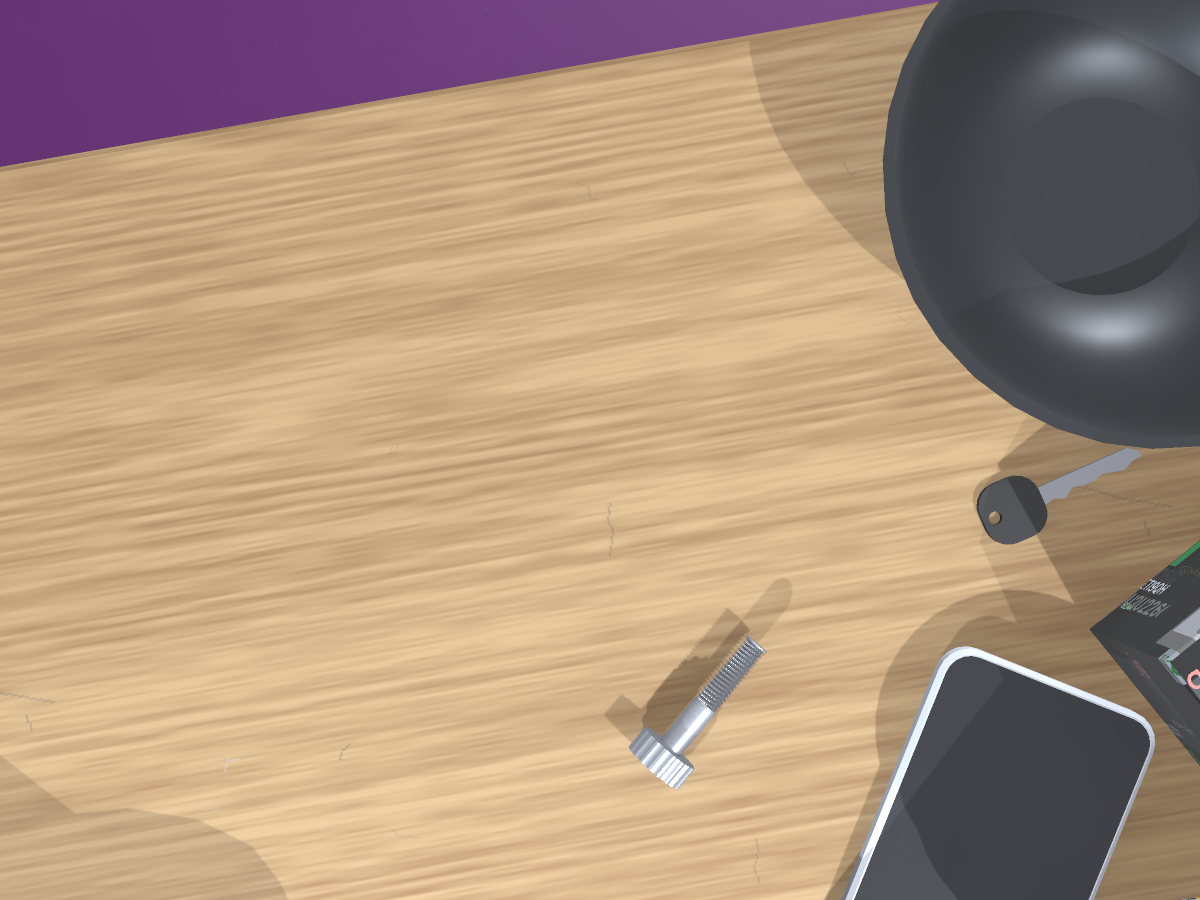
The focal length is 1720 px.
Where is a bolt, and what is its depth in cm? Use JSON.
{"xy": [693, 720], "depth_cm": 50.8}
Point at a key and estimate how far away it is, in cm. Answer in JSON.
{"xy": [1032, 500], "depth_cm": 51.7}
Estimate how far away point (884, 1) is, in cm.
124.4
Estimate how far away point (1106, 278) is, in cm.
51.5
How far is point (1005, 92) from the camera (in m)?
0.510
